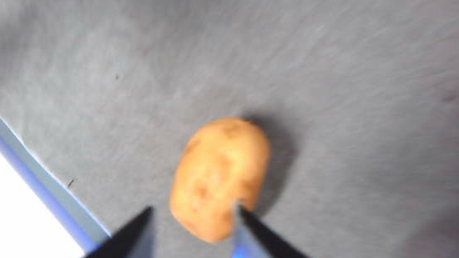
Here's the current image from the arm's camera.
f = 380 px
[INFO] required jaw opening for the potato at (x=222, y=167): 6 centimeters
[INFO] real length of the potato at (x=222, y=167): 9 centimeters
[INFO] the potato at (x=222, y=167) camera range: 25 centimeters
